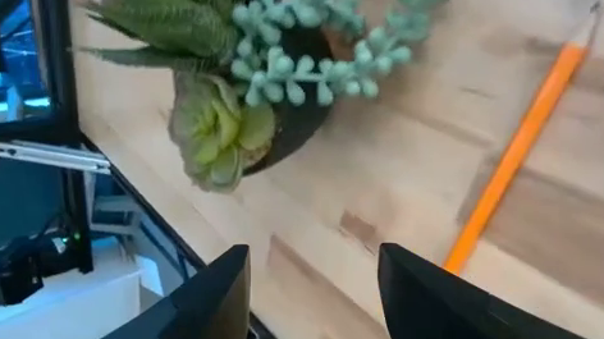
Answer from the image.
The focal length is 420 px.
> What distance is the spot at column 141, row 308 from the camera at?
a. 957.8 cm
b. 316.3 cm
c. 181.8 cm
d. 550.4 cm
b. 316.3 cm
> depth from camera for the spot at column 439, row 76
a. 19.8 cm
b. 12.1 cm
a. 19.8 cm
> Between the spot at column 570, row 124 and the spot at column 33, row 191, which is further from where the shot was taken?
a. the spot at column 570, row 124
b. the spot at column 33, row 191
b. the spot at column 33, row 191
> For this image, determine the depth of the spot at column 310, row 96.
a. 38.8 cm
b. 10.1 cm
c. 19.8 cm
c. 19.8 cm
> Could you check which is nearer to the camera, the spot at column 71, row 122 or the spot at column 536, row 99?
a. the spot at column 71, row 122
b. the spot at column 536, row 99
b. the spot at column 536, row 99
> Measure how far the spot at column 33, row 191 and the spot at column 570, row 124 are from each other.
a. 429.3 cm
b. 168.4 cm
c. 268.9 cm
b. 168.4 cm
